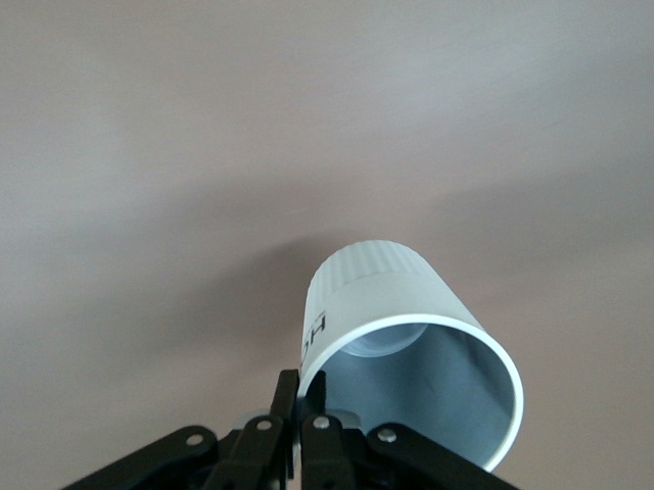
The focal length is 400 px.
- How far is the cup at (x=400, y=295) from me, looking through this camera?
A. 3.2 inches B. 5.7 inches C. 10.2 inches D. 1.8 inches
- B.
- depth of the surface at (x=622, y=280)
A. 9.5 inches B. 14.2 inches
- B.
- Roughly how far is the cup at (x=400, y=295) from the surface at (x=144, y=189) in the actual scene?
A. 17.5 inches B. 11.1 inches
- B.
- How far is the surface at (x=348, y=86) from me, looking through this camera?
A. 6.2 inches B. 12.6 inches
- B.
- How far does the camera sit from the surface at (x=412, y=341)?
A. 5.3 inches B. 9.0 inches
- B.
